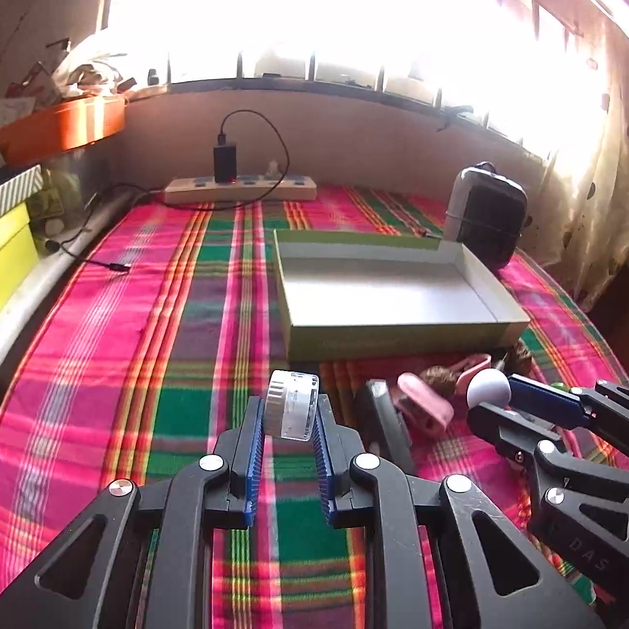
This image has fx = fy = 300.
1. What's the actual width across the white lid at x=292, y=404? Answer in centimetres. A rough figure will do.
2 cm
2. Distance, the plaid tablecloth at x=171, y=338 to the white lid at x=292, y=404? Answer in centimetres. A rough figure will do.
15 cm
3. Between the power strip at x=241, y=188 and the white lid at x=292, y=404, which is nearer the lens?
the white lid
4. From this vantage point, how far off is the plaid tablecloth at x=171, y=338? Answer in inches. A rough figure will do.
9 in
